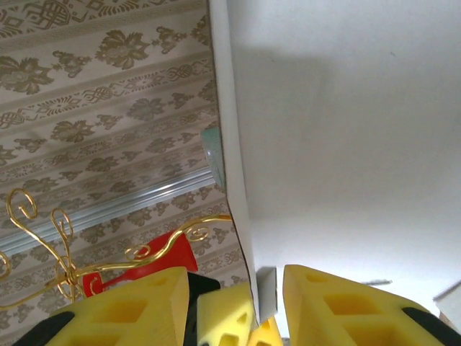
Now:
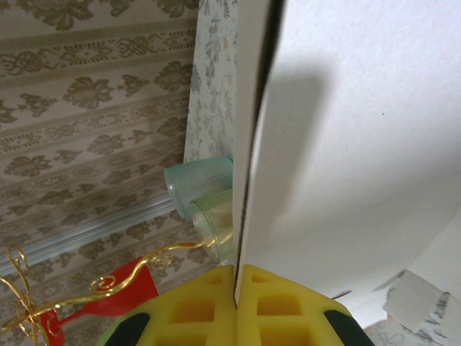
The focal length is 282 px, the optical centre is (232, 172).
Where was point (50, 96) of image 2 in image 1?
[82, 54]
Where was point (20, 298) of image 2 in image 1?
[59, 260]
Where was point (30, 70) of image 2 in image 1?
[58, 23]
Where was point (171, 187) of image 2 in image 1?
[208, 153]
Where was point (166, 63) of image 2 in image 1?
[204, 11]
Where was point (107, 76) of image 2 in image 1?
[140, 28]
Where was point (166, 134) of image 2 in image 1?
[209, 98]
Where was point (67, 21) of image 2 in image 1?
out of view
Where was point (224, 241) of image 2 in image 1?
hidden
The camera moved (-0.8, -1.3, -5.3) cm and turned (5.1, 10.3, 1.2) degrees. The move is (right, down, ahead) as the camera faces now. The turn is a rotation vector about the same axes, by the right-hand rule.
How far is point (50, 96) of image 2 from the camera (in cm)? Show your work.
In image 1: (82, 54)
Lens distortion: small
With the camera's turn undone = (82, 54) rotated by (-5.1, -10.3, -1.2) degrees = (14, 74)
Disparity in x = 14 - 50 = -36 px
Pixels from centre = 14 - 232 = -218 px
Depth = (focal length * move right - pixels from centre * move ahead) / disparity = (282 * (-0.8) - (-218) * (-5.3)) / (-36) = (-225.6 - 1155.4) / (-36) = -1381 / (-36) = 38.4 cm
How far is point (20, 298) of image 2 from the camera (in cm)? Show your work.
In image 1: (59, 260)
Lens distortion: small
With the camera's turn undone = (59, 260) rotated by (-5.1, -10.3, -1.2) degrees = (-26, 309)
Disparity in x = -26 - 20 = -46 px
Pixels from centre = -26 - 232 = -258 px
Depth = (focal length * move right - pixels from centre * move ahead) / disparity = (282 * (-0.8) - (-258) * (-5.3)) / (-46) = (-225.6 - 1367.4) / (-46) = -1593 / (-46) = 34.6 cm
